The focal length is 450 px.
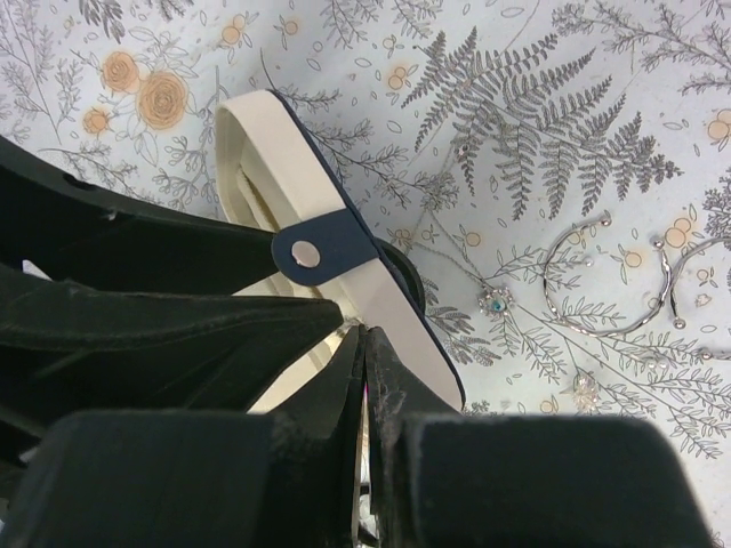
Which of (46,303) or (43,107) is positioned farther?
(43,107)

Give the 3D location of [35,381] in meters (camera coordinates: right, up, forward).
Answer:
(-0.072, -0.022, 0.096)

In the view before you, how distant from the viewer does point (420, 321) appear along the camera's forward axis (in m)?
0.163

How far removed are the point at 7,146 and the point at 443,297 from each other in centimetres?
21.2

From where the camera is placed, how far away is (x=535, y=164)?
0.256 metres

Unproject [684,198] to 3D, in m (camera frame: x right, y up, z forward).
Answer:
(0.171, 0.044, 0.240)

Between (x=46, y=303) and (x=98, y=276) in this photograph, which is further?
(x=98, y=276)

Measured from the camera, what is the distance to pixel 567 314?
10.06 inches

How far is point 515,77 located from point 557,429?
0.266 meters

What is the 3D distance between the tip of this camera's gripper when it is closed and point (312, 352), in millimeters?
109

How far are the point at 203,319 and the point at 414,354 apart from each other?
0.073m

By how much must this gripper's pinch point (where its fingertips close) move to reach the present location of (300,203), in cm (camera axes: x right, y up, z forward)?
(-2.4, 4.6, 1.1)

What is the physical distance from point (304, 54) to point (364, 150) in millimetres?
74

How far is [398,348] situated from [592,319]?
0.152 metres

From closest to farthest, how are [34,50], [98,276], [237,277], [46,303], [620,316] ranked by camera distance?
1. [46,303]
2. [98,276]
3. [237,277]
4. [620,316]
5. [34,50]

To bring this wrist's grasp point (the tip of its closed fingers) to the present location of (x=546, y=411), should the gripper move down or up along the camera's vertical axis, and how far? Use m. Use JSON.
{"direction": "down", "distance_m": 0.059}

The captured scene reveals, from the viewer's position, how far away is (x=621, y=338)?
9.84 inches

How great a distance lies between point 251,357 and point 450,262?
15.6 centimetres

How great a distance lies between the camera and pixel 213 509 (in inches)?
1.19

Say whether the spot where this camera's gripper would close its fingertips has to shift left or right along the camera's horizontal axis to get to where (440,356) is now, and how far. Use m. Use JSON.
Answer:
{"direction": "right", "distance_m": 0.026}

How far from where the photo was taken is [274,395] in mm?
258

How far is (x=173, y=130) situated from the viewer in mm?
304

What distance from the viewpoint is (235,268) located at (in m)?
0.177

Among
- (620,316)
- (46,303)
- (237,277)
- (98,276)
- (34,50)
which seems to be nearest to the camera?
(46,303)

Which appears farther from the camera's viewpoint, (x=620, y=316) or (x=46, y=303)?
(x=620, y=316)

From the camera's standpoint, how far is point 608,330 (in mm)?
251

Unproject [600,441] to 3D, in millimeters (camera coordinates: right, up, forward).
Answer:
(17, -12, 33)
